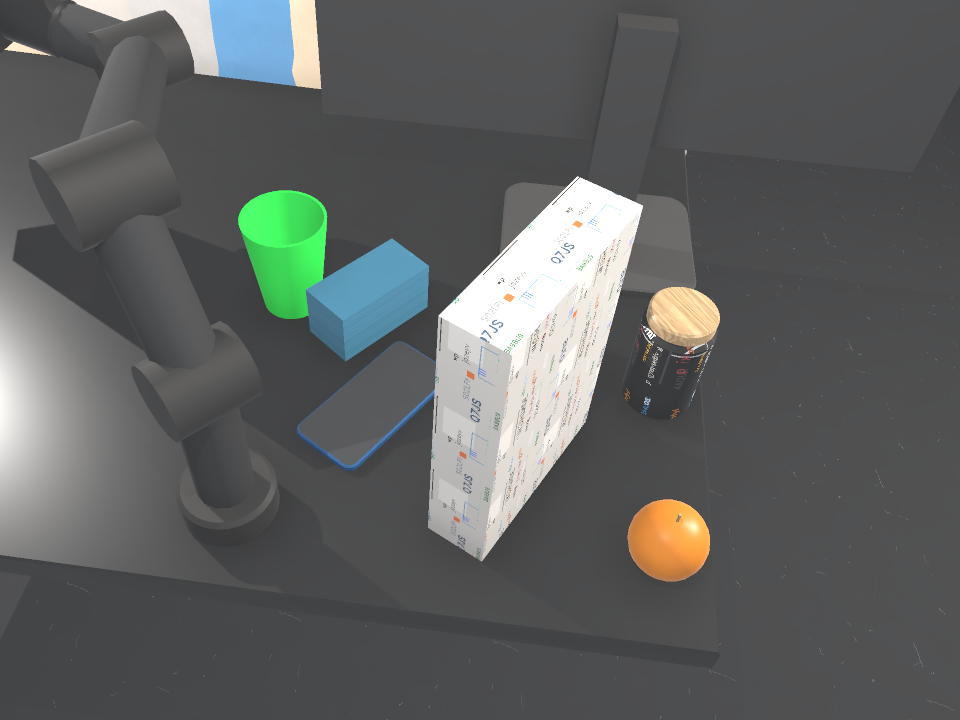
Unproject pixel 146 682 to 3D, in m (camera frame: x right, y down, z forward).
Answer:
(-0.494, 0.478, 1.313)

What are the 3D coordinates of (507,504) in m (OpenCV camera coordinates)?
(0.023, 0.119, 0.731)

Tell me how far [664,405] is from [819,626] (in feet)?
2.680

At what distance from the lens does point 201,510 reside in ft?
2.374

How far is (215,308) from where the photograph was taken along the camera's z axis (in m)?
0.918

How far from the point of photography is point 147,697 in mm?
1299

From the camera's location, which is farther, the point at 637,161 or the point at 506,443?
the point at 637,161

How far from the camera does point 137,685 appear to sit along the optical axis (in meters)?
1.309

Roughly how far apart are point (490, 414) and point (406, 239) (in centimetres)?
45.0

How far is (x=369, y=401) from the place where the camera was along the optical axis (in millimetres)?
842

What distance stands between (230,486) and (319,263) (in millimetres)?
262

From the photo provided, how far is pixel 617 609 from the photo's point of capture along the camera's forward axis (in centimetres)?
73.0

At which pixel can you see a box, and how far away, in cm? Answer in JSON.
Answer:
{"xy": [524, 361], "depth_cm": 57.7}

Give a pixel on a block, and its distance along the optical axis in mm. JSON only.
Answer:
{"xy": [367, 298], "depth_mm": 859}

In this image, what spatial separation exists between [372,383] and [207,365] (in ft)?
0.845

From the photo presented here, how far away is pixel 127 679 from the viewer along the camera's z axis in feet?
4.310

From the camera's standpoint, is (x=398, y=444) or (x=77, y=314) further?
(x=77, y=314)

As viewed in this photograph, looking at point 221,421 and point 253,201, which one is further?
point 253,201

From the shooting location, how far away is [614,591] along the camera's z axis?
0.740 metres
